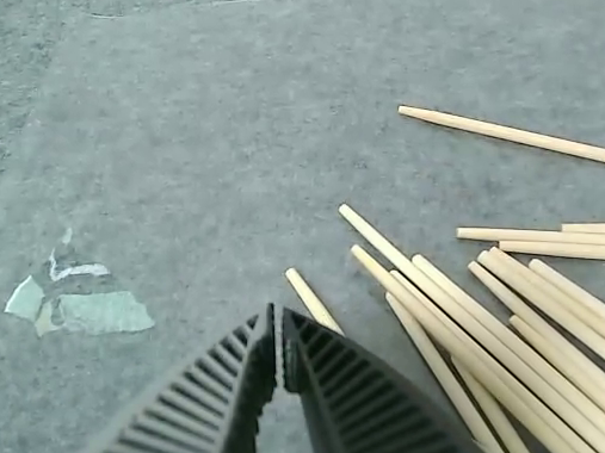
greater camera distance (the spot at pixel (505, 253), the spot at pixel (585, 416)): The spot at pixel (505, 253)
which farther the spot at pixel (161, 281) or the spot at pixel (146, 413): The spot at pixel (161, 281)
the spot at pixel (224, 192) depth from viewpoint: 26.0 cm
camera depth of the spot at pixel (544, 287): 20.6 cm
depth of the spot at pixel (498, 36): 29.6 cm
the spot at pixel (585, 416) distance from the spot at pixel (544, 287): 4.8 cm
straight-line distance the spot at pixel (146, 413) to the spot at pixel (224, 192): 17.3 cm
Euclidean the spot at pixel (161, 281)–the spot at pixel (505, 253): 14.7 cm
